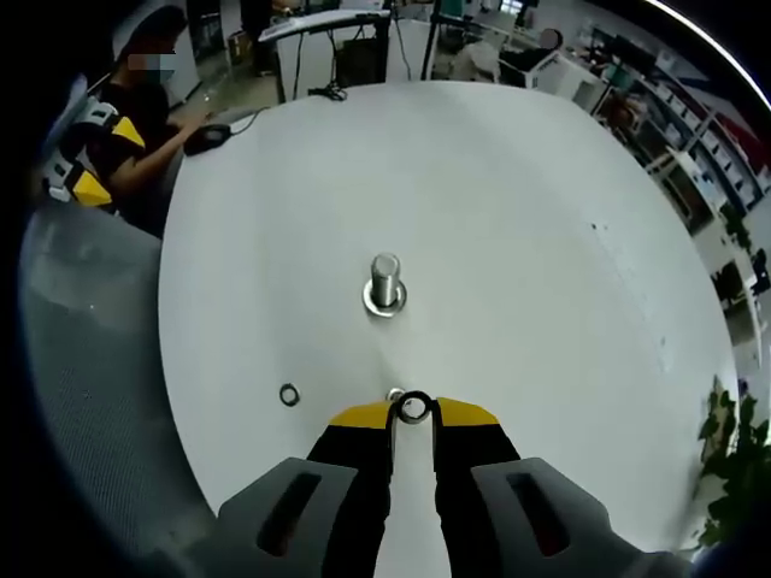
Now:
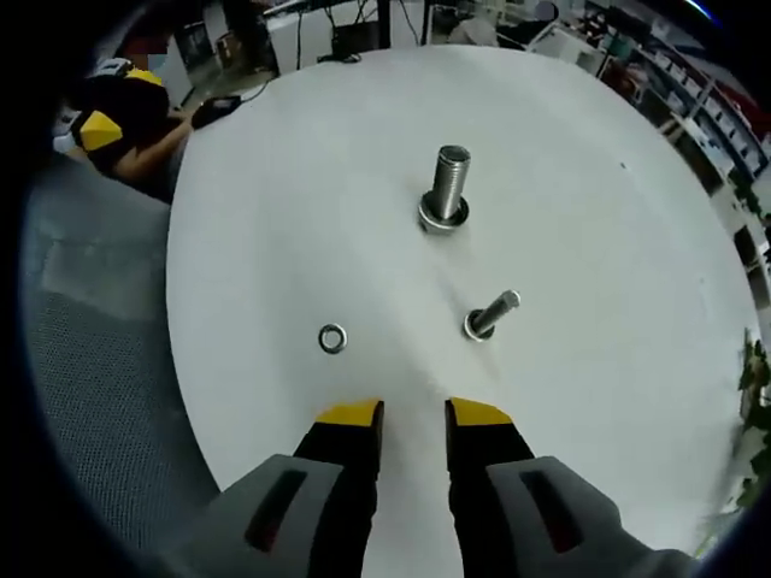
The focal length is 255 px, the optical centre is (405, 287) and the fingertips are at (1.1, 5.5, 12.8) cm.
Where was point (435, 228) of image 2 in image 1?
[375, 314]
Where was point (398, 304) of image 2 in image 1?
[340, 375]
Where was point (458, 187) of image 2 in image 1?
[393, 285]
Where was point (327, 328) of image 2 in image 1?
[285, 386]
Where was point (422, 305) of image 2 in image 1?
[360, 378]
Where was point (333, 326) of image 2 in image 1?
[290, 385]
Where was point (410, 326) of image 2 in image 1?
[349, 394]
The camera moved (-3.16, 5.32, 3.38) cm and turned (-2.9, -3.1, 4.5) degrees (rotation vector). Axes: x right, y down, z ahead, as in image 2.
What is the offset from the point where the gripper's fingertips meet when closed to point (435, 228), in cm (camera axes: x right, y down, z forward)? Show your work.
In image 1: (375, 314)
Lens distortion: small
With the camera's turn undone = (375, 314) rotated by (2.9, 3.1, -4.5) degrees = (391, 303)
Shift in y = 303 - 228 = 75 px
Pixels from centre = 303 - 287 = 16 px
Depth = (focal length * move down - pixels from centre * move ahead) / shift = (255 * 5.32 - 16 * 3.38) / 75 = (1356.6 - 54.08) / 75 = 1302.52 / 75 = 17.4 cm
Right of the camera = (x - centre x) * depth / focal length = (435 - 405) * 17.4 / 255 = 2.0 cm
Down from the camera = (y - centre y) * depth / focal length = (228 - 287) * 17.4 / 255 = -4.0 cm
From the fingertips = (right, down, depth) - fingertips = (2.0, -4.0, 17.4) - (1.1, 5.5, 12.8) = (0.9, -9.5, 4.6) cm
Between the fingers? no
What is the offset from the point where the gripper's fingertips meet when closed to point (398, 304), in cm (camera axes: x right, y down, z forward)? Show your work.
In image 1: (340, 375)
Lens distortion: too large to triangulate
Depth ≈ 16.4 cm
Right of the camera = (x - centre x) * depth / focal length = (398 - 405) * 16.4 / 255 = -0.5 cm
Down from the camera = (y - centre y) * depth / focal length = (304 - 287) * 16.4 / 255 = 1.1 cm
From the fingertips = (right, down, depth) - fingertips = (-0.5, 1.1, 16.4) - (1.1, 5.5, 12.8) = (-1.6, -4.4, 3.6) cm
Between the fingers? no
